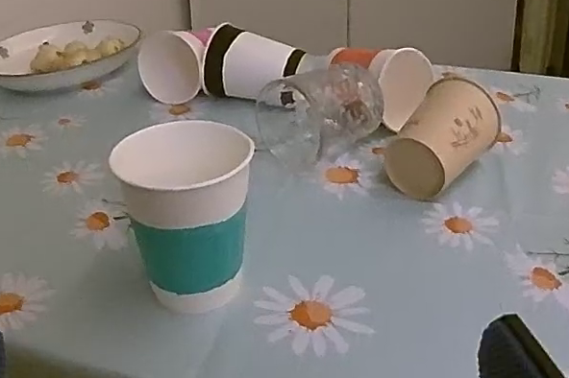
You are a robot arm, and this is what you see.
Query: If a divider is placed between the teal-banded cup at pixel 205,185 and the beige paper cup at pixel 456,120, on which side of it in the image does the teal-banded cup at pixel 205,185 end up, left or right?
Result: Left.
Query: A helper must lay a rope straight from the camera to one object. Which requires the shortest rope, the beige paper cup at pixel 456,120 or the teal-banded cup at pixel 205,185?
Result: The teal-banded cup.
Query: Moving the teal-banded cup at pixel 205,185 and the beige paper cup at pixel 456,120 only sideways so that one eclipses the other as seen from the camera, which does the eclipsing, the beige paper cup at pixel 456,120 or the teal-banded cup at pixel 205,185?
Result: The teal-banded cup.
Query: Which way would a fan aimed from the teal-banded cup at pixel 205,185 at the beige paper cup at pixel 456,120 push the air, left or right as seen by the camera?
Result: Right.
